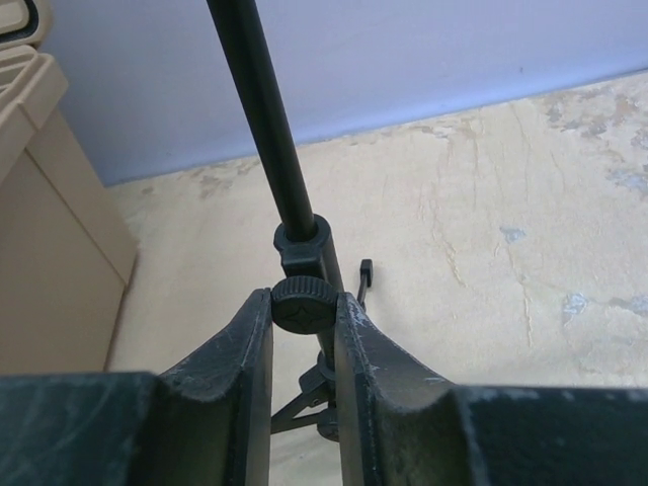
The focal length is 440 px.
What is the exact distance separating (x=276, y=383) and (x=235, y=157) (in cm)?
27.8

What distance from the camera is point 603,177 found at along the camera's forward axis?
1.178 ft

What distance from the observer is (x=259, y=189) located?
0.426m

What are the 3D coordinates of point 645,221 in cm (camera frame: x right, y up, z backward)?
(23.1, 1.6, -32.2)

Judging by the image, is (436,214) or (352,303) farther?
(436,214)

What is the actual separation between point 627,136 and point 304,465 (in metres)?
0.379

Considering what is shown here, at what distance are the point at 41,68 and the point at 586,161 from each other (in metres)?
0.413

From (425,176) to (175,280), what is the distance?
0.771ft

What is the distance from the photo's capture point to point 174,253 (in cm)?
38.4

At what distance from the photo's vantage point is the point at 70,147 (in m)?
0.295

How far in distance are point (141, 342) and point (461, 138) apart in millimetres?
338

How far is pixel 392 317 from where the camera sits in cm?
30.1

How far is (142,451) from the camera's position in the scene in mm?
35

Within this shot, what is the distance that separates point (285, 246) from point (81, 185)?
0.231 m

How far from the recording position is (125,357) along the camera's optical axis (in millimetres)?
313

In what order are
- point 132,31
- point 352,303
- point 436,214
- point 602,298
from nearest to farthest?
point 352,303 → point 602,298 → point 436,214 → point 132,31

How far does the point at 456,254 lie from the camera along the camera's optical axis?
330mm

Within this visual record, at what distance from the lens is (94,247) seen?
310 millimetres

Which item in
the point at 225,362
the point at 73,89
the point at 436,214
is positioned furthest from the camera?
the point at 73,89

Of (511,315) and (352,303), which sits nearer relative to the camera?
(352,303)

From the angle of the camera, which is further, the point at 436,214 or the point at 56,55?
the point at 56,55

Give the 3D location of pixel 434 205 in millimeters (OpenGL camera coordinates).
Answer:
(92, 31, -370)

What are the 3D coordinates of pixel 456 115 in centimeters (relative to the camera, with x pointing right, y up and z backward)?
(13.4, 13.0, -45.5)
